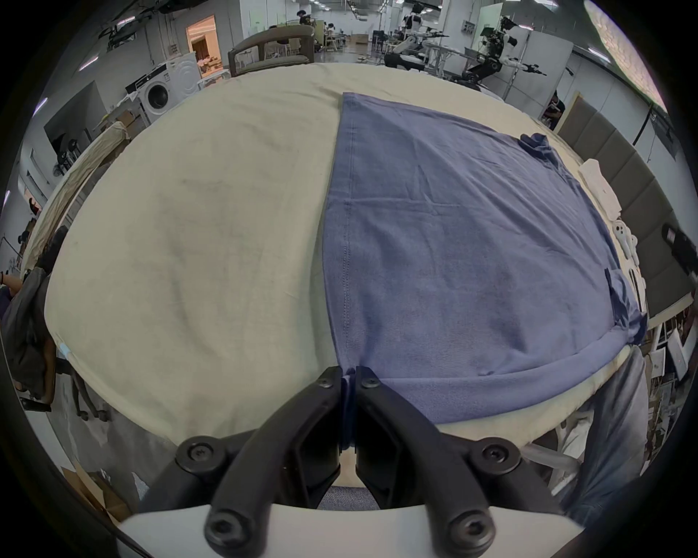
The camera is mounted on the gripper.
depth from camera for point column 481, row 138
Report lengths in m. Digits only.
0.250
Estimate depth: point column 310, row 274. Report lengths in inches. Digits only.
6.0
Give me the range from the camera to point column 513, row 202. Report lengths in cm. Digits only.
19.6
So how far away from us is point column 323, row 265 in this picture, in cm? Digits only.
15.5
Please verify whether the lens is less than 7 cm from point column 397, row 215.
no
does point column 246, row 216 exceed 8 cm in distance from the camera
yes
